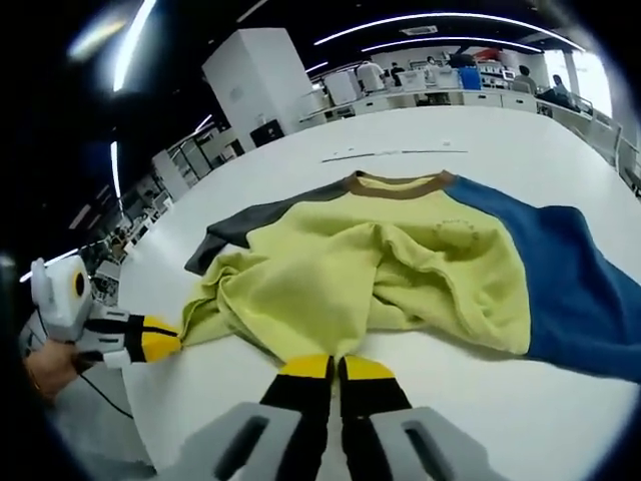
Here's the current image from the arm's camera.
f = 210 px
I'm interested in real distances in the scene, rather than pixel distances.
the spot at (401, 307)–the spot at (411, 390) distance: 2 inches
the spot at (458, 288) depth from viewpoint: 4 inches
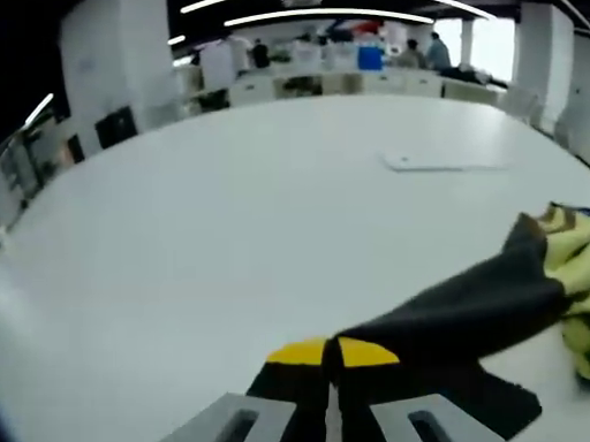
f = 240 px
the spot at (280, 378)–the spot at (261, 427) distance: 1 inch
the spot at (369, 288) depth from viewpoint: 7 inches
